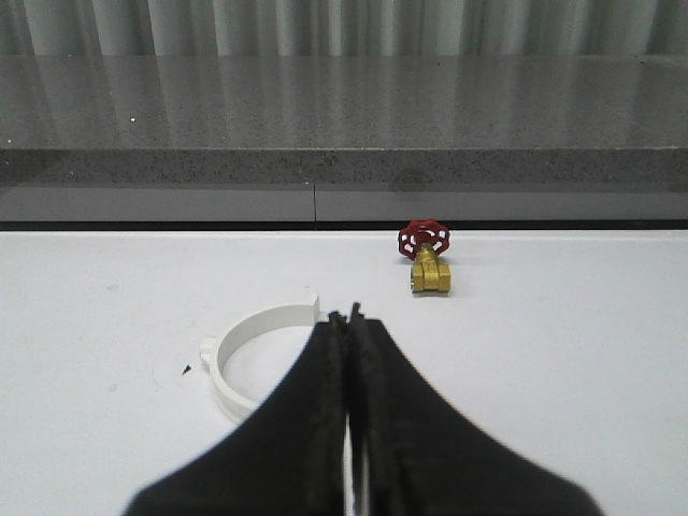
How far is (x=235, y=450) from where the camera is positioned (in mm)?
69

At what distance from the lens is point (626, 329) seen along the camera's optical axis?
43.7cm

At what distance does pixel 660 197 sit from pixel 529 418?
0.36 m

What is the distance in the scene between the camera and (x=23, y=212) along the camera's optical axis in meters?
0.60

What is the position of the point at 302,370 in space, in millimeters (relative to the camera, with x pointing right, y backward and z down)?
(-8, -99, 25)

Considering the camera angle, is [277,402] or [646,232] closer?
[277,402]

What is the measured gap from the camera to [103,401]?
371 millimetres

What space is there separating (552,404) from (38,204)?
560 millimetres

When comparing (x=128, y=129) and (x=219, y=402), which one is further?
(x=128, y=129)

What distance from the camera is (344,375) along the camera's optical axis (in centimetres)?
10.1

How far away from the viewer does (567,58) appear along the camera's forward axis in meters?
1.06

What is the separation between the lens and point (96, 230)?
0.61 m

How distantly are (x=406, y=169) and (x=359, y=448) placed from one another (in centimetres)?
48.6

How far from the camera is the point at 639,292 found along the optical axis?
48.5 cm

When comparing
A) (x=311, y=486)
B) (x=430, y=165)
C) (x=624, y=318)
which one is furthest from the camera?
(x=430, y=165)

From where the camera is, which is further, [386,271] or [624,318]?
[386,271]

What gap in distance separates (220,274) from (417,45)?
0.75m

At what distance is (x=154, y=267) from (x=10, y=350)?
14.8 cm

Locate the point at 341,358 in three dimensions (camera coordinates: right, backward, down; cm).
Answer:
(-0.1, -10.7, 2.5)

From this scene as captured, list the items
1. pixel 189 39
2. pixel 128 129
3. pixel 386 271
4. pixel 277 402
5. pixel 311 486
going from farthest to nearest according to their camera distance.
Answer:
1. pixel 189 39
2. pixel 128 129
3. pixel 386 271
4. pixel 277 402
5. pixel 311 486

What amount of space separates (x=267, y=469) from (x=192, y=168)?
1.771ft

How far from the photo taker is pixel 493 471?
2.53 inches

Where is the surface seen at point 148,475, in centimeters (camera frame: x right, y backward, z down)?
(-11.7, -31.7, 14.4)
